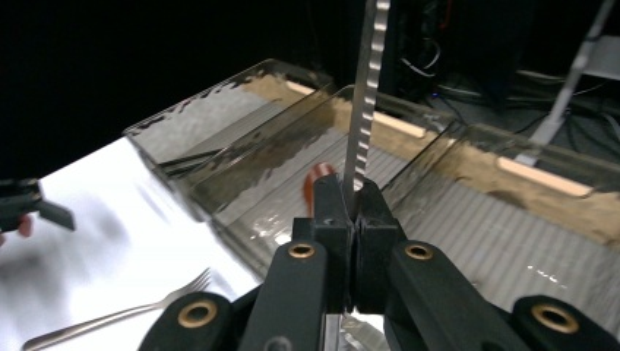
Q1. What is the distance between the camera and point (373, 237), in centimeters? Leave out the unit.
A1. 7.4

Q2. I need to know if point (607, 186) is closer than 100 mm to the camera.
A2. No.

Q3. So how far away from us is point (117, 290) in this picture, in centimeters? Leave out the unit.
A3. 33.7

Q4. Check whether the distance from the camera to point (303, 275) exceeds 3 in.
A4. No.

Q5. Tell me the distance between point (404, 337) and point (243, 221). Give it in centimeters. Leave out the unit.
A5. 33.0

